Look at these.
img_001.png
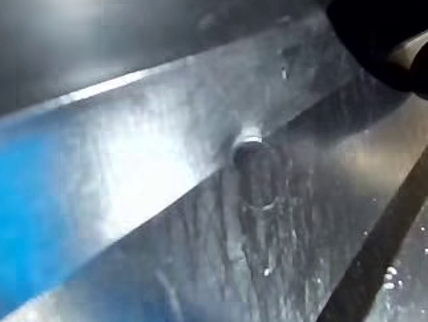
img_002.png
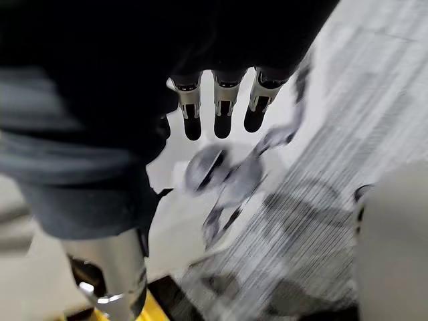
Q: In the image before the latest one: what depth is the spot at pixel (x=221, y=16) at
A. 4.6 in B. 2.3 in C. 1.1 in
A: A
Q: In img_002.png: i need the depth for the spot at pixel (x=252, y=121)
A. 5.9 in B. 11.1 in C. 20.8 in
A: A
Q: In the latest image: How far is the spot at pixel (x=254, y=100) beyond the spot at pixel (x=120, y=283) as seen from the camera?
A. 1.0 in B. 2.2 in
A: B
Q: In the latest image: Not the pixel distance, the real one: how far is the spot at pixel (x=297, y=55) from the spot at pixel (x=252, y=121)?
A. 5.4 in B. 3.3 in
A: B
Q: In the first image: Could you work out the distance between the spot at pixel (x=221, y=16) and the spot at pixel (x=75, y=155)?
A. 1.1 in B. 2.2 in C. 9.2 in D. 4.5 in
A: B
